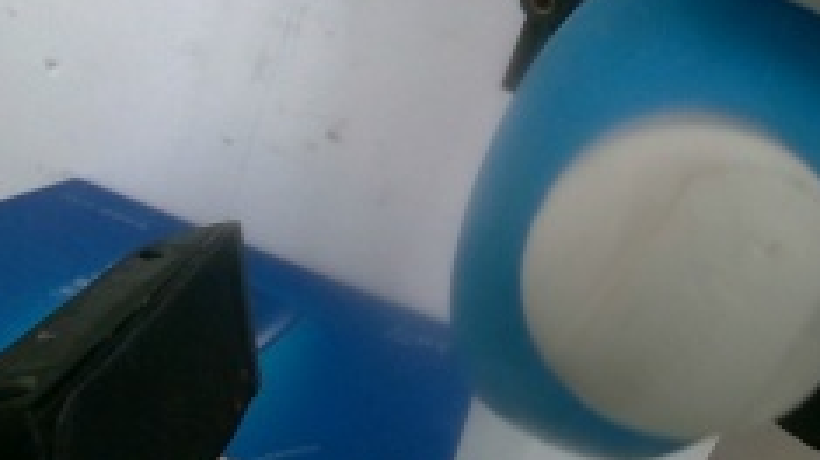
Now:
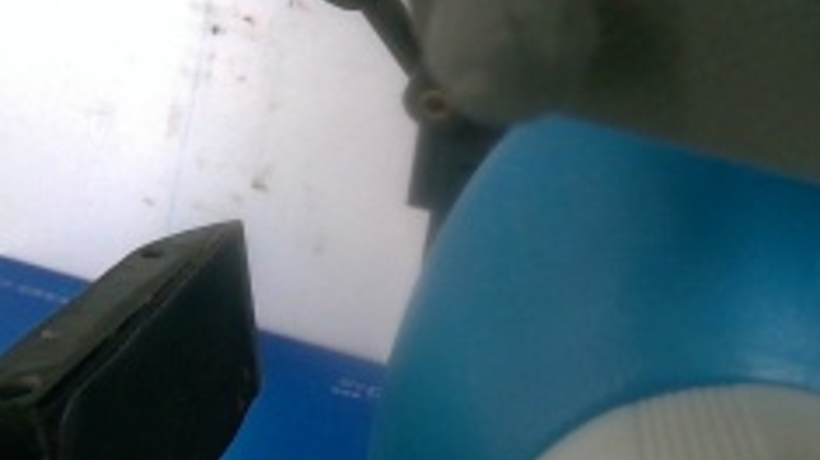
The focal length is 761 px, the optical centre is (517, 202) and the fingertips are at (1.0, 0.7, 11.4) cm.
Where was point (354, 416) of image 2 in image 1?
[406, 359]
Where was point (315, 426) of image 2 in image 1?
[373, 364]
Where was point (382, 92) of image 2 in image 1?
[463, 55]
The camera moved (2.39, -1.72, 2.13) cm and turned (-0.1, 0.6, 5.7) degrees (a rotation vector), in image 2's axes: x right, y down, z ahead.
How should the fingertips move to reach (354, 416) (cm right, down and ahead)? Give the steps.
Same point in image 1: (406, 359)
Lens distortion: small
With the camera's turn undone = (406, 359) rotated by (0.1, -0.6, -5.7) degrees = (414, 369)
Disparity in x = 414 - 354 = 60 px
Pixels from centre = 414 - 517 = -103 px
Depth = (focal length × move right - pixels from centre × move ahead) / disparity = (761 × 2.39 - (-103) × 2.13) / 60 = (1818.79 - (-219.39)) / 60 = 2038.18 / 60 = 34.0 cm
Right of the camera = (x - centre x) × depth / focal length = (354 - 517) × 34.0 / 761 = -7.3 cm
Down from the camera = (y - centre y) × depth / focal length = (416 - 202) × 34.0 / 761 = 9.6 cm
Offset = (right, down, depth) - fingertips = (-7.3, 9.6, 34.0) - (1.0, 0.7, 11.4) = (-8.3, 8.9, 22.6) cm
Between the fingers? no
